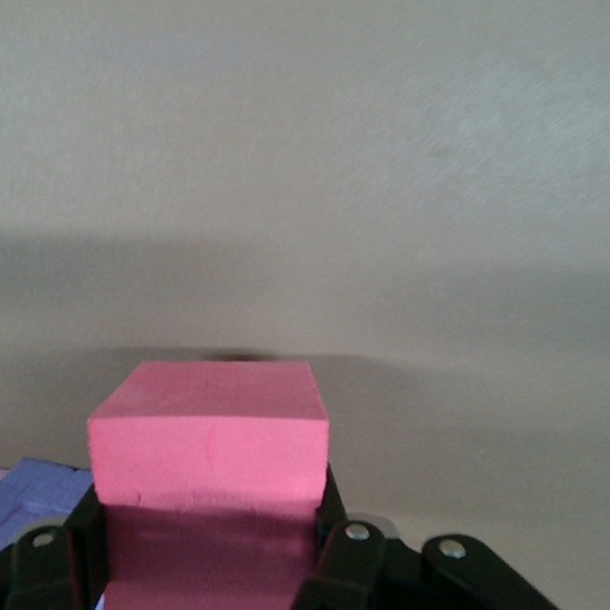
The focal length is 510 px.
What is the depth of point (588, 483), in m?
0.216
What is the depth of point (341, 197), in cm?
20.1
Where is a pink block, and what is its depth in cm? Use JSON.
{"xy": [211, 451], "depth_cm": 12.2}
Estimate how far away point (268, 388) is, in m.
0.146
